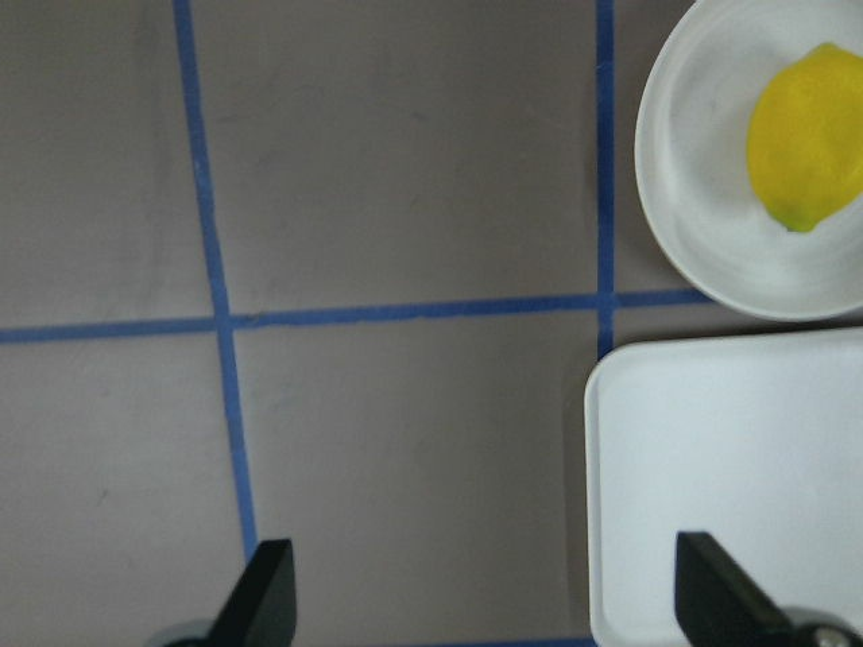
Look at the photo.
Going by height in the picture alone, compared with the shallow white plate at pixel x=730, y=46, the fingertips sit lower.
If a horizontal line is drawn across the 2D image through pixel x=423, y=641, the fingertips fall above it.
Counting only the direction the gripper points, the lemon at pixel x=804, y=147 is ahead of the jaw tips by 162mm.
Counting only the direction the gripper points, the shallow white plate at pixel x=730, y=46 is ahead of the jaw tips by 209mm.
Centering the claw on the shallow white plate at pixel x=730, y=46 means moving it 152mm to the right and 190mm up.
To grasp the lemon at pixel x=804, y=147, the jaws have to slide right.
